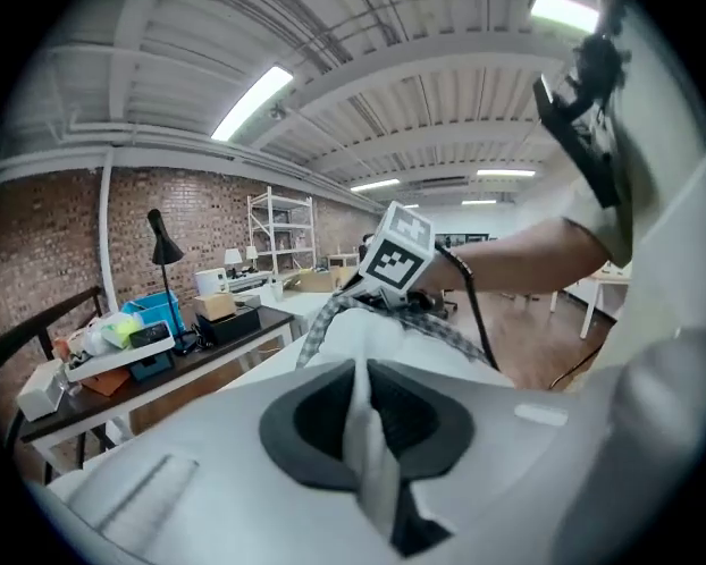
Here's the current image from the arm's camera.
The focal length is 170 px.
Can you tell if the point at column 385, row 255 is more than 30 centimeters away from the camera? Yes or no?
no
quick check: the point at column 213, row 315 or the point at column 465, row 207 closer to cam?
For the point at column 213, row 315 versus the point at column 465, row 207, closer to the camera is the point at column 213, row 315.
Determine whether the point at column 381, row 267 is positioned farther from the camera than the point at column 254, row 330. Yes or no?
no
